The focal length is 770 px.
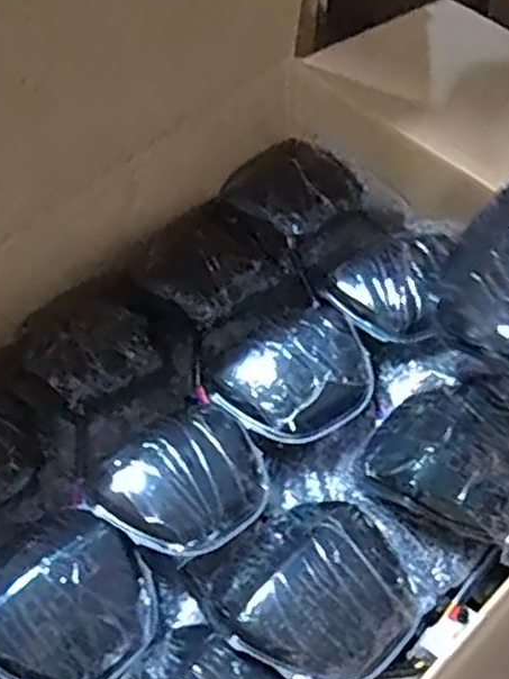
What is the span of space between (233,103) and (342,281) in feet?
0.653

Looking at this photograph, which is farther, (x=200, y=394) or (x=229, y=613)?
(x=200, y=394)

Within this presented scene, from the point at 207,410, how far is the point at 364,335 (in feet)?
0.478

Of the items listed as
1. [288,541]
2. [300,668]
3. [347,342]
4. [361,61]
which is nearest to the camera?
[300,668]

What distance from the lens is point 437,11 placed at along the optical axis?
2.606ft

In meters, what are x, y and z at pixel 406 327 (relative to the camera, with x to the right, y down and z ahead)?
(0.122, -0.009, 0.620)

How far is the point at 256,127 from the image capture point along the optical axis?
0.741 m

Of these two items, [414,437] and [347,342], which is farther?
[347,342]

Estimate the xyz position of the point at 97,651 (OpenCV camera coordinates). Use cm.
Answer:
(-10.0, 19.9, 47.4)

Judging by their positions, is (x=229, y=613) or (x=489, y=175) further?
(x=489, y=175)

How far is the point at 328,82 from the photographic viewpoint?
0.699 m

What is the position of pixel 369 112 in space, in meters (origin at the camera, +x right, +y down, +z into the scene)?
(0.100, -0.196, 0.690)

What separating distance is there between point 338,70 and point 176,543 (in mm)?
444

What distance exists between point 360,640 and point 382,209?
40.6 cm

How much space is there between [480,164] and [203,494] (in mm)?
353

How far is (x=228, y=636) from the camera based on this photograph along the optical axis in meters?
0.462

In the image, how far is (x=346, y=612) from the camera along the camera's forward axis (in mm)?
457

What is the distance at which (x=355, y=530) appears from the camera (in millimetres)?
493

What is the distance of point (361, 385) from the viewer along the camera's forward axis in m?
0.578

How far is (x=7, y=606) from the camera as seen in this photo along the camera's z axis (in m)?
0.474

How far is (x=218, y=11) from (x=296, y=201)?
0.542 feet

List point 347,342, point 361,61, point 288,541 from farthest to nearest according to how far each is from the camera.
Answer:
point 361,61 > point 347,342 > point 288,541

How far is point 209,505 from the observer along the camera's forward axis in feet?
1.706
